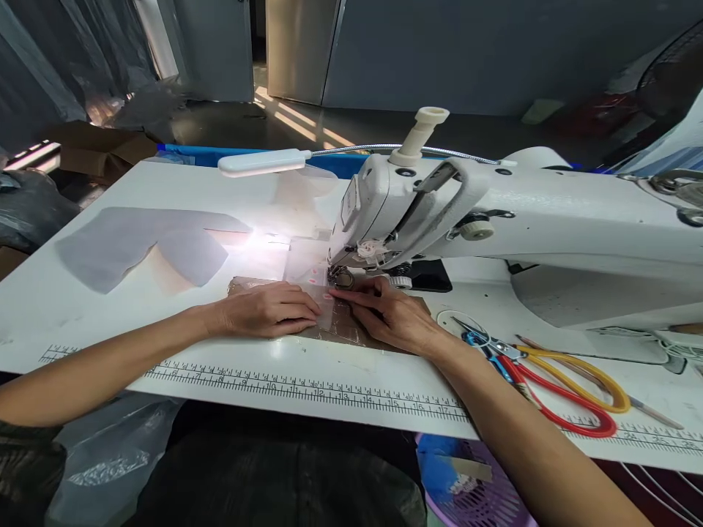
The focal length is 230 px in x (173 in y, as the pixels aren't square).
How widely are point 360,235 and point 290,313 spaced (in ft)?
0.422

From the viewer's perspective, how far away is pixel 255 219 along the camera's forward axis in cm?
37.7

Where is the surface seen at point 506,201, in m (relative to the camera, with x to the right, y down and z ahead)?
(0.089, -0.051, 0.176)

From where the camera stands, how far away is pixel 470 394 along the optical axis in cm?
27.3

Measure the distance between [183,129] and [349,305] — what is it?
3.962 m

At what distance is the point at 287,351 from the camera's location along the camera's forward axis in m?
0.265

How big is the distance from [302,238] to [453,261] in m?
0.243

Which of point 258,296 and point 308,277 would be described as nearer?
point 258,296

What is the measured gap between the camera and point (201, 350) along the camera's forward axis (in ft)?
0.753

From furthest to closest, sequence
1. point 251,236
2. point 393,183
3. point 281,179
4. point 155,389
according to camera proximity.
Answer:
point 281,179, point 251,236, point 155,389, point 393,183

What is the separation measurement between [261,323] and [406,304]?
0.166 m

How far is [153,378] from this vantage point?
198 mm

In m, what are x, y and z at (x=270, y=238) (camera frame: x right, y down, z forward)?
(-0.130, -0.056, 0.361)

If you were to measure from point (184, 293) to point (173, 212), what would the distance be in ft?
0.704

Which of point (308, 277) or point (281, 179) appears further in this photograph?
point (281, 179)

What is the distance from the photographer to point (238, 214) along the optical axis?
1.230ft

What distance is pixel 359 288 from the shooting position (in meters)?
0.340

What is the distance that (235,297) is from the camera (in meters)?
0.238

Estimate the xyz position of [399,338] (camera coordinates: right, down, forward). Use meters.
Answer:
(0.047, 0.109, 0.284)

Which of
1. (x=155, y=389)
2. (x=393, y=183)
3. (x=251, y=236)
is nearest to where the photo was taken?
(x=393, y=183)

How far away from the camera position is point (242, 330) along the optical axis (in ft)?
0.735

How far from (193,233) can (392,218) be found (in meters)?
0.317
